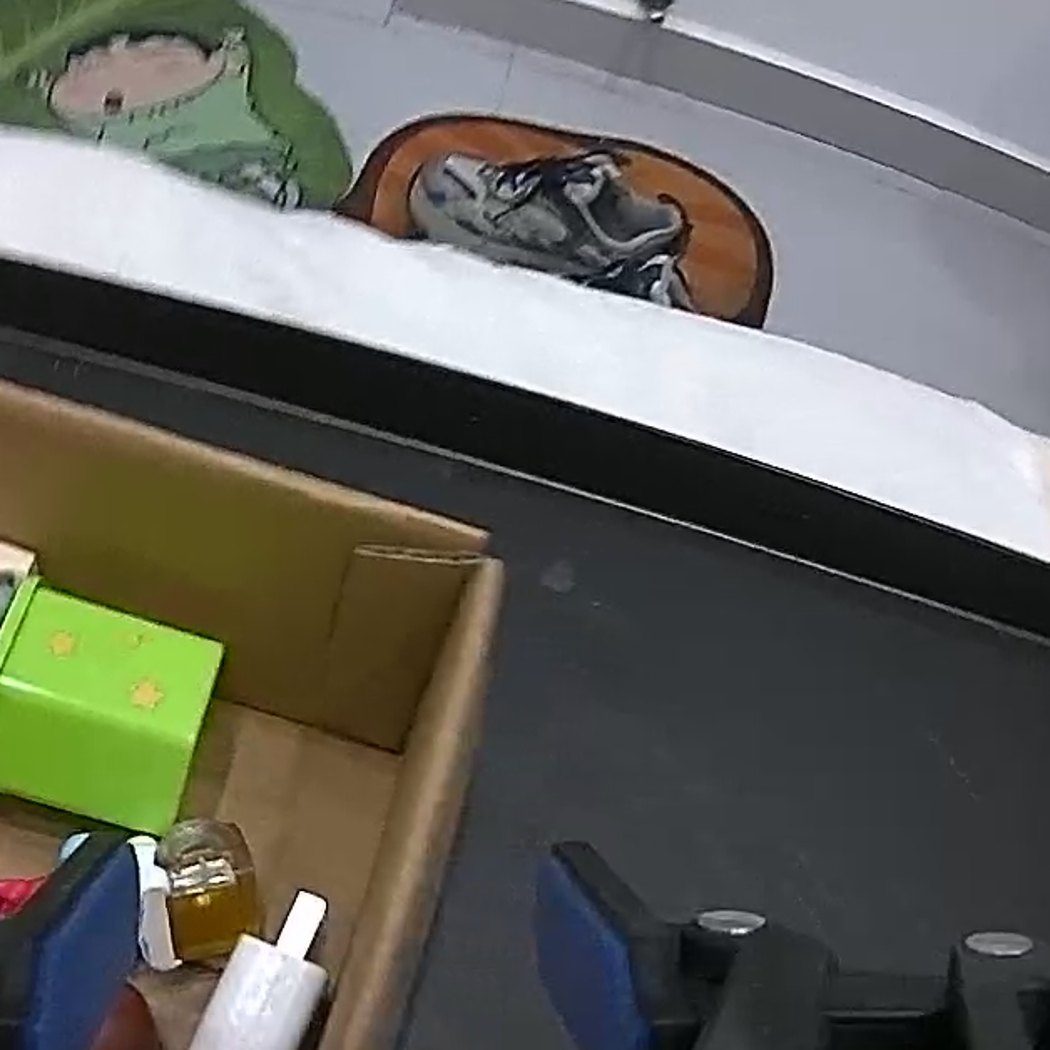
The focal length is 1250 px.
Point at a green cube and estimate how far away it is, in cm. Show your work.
Pixel: (91, 704)
Opposite edges: (60, 808), (117, 610)
Apparent size = √((117 - 60)² + (808 - 610)²) = 206 px
True size ≈ 4.8 cm
Depth = focal length · true size / apparent size = 1250 · 4.8 / 206 = 29.1 cm
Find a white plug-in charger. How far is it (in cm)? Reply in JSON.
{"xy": [266, 999], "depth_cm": 24.9}
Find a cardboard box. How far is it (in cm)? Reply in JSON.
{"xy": [350, 614], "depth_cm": 28.7}
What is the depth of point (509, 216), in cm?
103.5
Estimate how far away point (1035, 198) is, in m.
1.29
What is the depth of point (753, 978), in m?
0.09
